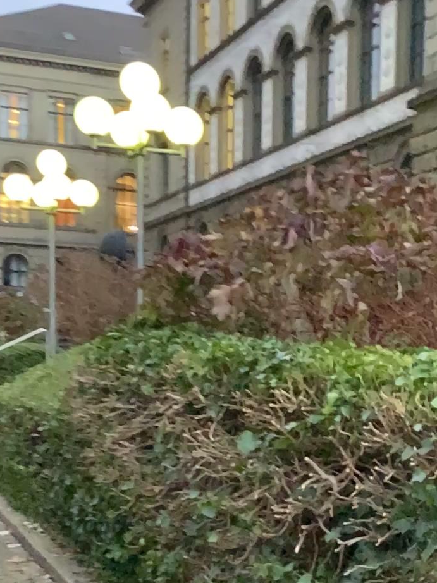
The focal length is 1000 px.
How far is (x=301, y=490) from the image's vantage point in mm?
3355

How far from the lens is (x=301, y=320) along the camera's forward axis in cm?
494

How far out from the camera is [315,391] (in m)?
3.62

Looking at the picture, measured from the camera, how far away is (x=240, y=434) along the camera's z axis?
12.5ft

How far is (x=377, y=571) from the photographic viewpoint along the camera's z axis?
9.48 feet
